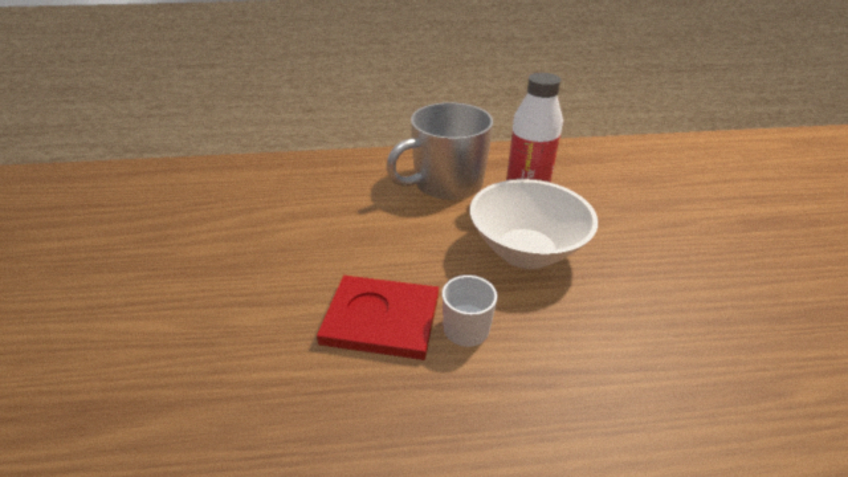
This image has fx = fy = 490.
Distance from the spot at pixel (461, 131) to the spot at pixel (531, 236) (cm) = 16.5
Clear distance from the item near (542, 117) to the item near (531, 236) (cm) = 1.7
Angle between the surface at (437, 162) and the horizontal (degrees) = 87
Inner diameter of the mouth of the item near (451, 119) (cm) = 8.2
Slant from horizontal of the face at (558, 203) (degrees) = 59
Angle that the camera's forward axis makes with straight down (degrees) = 51
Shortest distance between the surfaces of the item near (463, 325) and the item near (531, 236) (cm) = 3.9
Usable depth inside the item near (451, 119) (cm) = 7.3
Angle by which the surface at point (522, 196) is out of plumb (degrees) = 31
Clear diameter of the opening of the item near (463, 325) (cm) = 3.8
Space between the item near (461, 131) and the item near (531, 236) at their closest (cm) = 4.5
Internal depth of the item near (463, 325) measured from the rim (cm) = 3.0
